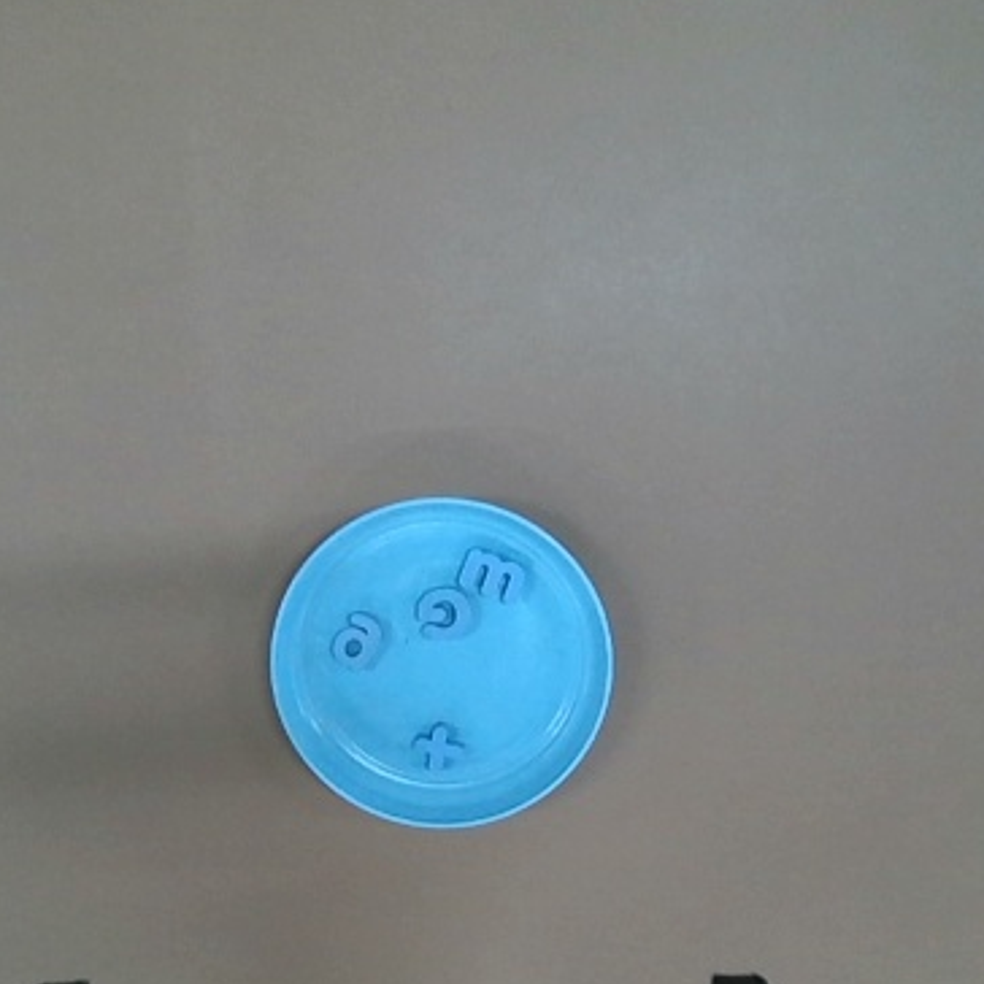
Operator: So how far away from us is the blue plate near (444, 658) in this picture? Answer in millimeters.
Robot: Looks like 626 mm.
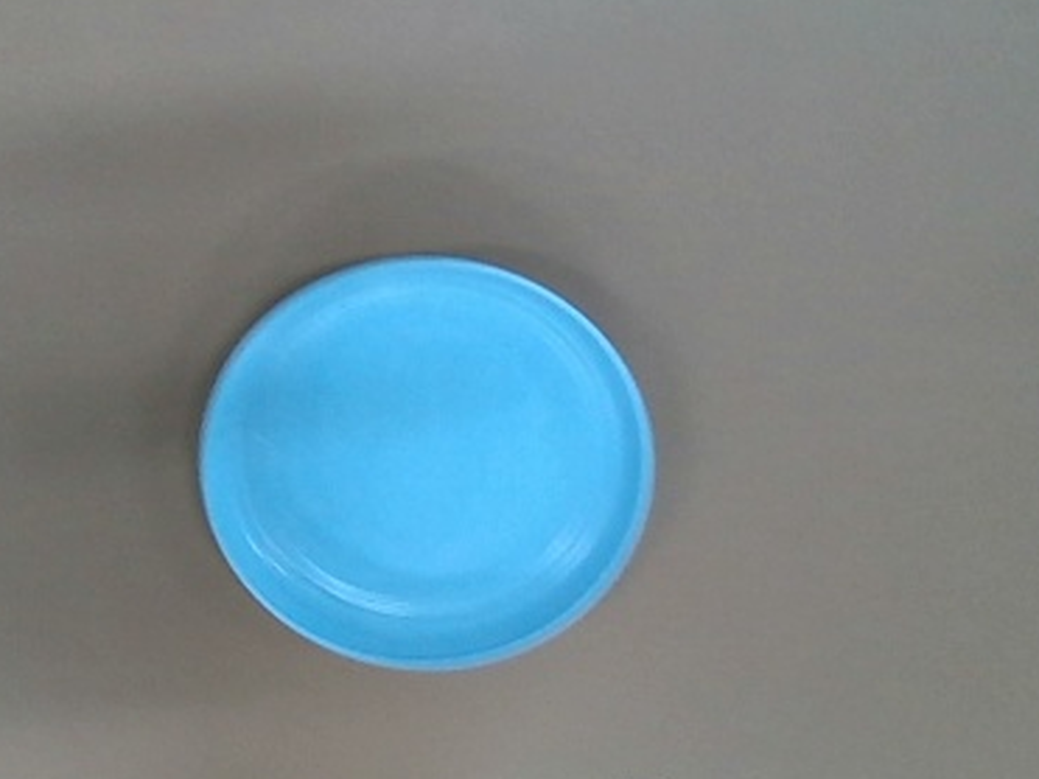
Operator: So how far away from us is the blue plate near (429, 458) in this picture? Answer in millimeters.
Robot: Looks like 497 mm.
